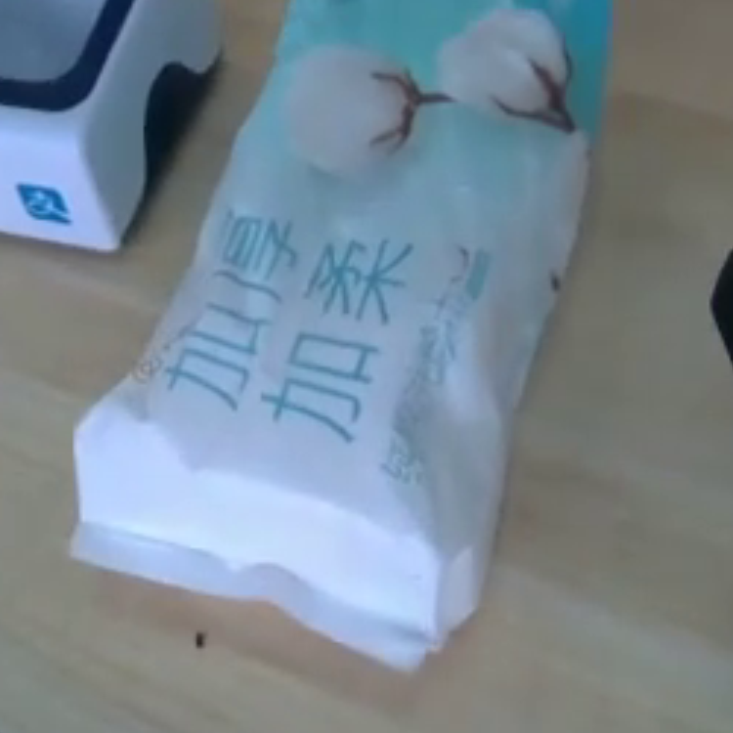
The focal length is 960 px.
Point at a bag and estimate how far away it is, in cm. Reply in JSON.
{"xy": [294, 444], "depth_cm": 24.0}
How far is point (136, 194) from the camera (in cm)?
35.8
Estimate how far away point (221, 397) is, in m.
0.25
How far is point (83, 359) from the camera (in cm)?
34.0
